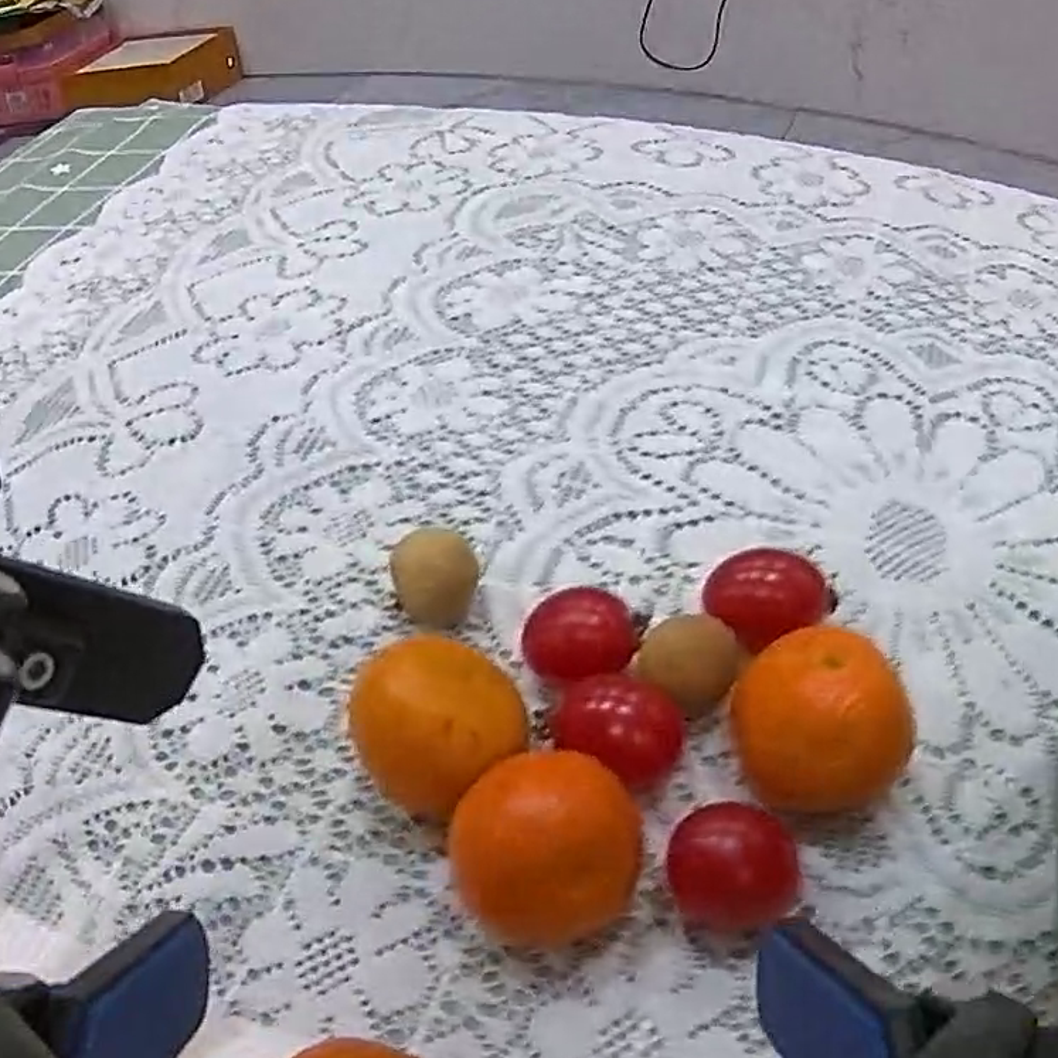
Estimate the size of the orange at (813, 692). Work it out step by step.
Real size ≈ 4.4 cm
Endpoints: (797, 630), (845, 809)
Size in pixels = √((845 − 797)² + (809 − 630)²) = 185 px
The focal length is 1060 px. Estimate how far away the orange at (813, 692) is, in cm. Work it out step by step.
Depth = focal length × real size / size in pixels = 1060 × 4.4 / 185 = 25.2 cm
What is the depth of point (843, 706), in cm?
23.6
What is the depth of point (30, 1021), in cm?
9.7
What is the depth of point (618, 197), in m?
0.474
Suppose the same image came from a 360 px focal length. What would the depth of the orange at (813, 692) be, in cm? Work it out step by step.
Depth = focal length × real size / size in pixels = 360 × 4.4 / 185 = 8.6 cm
